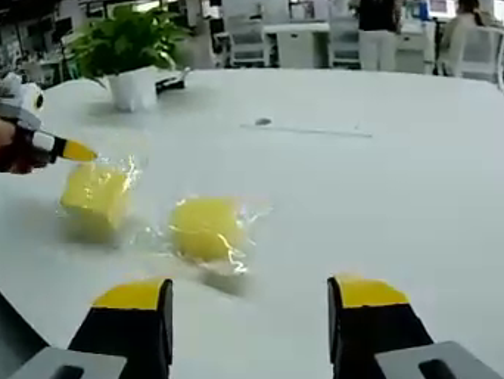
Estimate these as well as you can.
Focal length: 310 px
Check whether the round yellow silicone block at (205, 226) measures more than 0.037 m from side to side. Yep.
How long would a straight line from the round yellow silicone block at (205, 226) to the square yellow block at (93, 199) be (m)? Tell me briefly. I get 0.164 m.
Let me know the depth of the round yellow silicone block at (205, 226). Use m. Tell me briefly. 0.330 m.
